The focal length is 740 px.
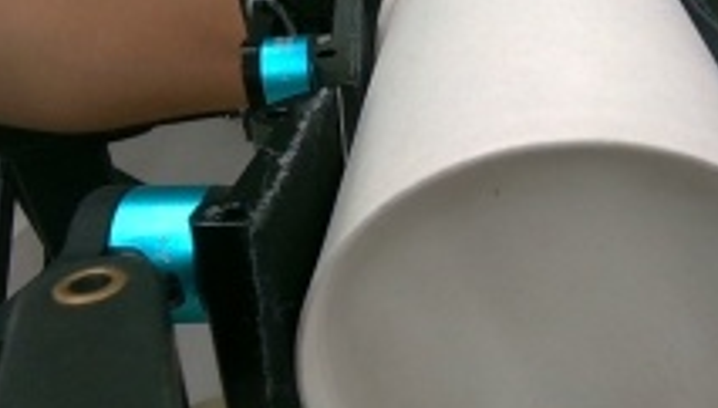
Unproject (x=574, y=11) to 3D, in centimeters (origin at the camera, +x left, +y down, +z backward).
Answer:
(-2.5, -2.2, -8.0)

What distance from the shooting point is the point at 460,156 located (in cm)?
6.3

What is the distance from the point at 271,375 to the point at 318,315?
11 mm

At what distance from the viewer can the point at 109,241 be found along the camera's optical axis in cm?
8.6

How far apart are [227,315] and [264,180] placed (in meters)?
0.01

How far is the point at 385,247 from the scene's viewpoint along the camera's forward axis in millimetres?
69

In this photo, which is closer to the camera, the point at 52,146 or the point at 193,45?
the point at 193,45

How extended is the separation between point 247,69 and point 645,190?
95 mm

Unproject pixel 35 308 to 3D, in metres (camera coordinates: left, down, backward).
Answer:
(0.028, 0.009, -0.070)

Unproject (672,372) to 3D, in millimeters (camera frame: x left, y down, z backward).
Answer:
(-32, 17, -71)

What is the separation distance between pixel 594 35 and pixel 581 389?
0.123ft

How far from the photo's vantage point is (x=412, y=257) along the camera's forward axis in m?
0.07

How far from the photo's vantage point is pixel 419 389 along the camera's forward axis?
0.255ft

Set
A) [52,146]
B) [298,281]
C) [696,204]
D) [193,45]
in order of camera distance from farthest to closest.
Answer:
[52,146] > [193,45] > [298,281] > [696,204]

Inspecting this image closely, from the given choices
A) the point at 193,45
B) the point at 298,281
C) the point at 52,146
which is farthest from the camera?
the point at 52,146

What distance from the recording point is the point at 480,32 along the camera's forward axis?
0.08 meters

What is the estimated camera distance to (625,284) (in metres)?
0.07

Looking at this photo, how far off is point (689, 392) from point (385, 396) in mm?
32

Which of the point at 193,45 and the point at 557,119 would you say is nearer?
the point at 557,119

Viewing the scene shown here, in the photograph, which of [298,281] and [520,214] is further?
[298,281]

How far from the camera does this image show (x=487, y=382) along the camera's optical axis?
75 millimetres

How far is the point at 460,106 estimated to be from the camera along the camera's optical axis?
0.232 ft
